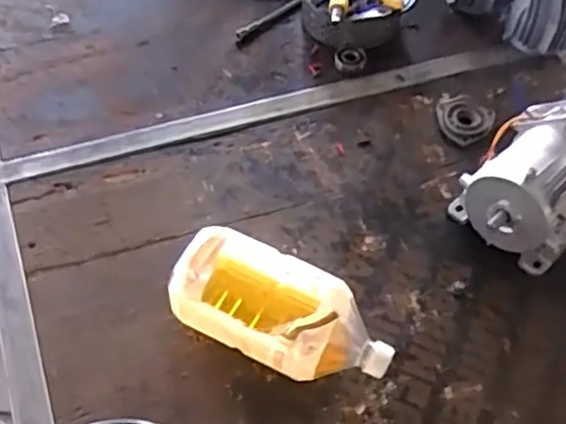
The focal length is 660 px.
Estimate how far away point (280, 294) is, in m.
0.576
